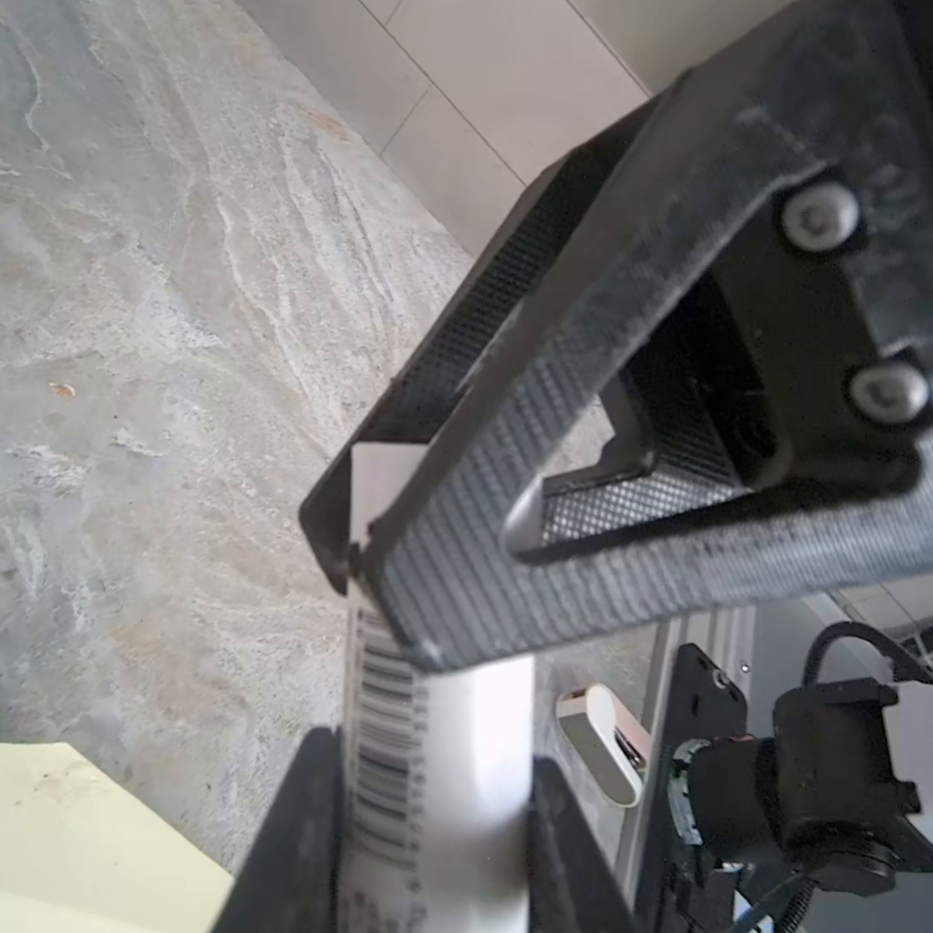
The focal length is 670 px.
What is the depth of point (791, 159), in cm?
7.4
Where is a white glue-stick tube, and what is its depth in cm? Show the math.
Location: (433, 884)
Endpoints: (345, 761), (531, 766)
Size in pixels = sqrt((531 - 345)^2 + (766 - 761)^2) = 186 px
Real size ≈ 2.2 cm
Depth = focal length * real size / size in pixels = 670 * 2.2 / 186 = 7.9 cm
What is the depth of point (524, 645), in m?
0.076
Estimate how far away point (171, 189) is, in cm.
43.3
